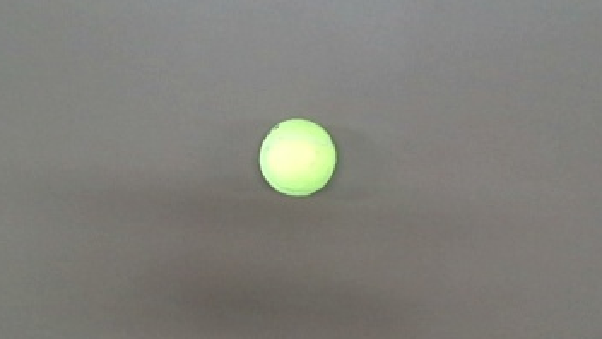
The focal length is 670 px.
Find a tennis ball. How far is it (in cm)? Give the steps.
Pixel: (298, 154)
Edge pixels: (298, 118), (298, 196)
Size in the image = 196 - 118 = 78 px
Real size ~ 6.6 cm
Distance = focal length * real size / size in the image = 670 * 6.6 / 78 = 56.7 cm
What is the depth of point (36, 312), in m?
0.638
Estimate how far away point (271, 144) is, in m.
0.558
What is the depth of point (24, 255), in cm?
62.2
